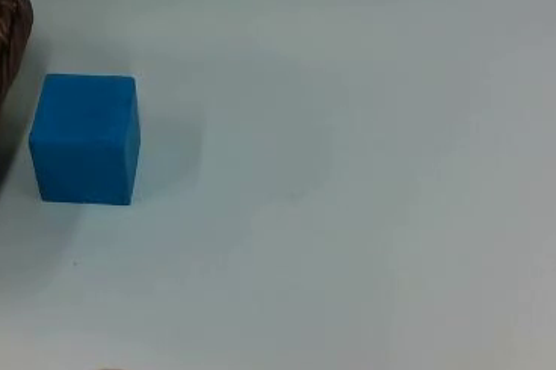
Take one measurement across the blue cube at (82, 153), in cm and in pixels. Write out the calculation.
Actual size ≈ 6.8 cm
Endpoints: (81, 202), (86, 75)
Size in pixels = √((86 − 81)² + (202 − 75)²) = 127 px
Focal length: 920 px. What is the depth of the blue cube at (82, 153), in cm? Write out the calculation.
Distance from the camera = focal length × actual size / size in pixels = 920 × 6.8 / 127 = 49.3 cm
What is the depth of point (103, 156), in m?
0.466
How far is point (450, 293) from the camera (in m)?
0.450
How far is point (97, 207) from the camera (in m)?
0.495
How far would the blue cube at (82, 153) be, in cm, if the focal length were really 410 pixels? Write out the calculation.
Distance from the camera = focal length × actual size / size in pixels = 410 × 6.8 / 127 = 22.0 cm
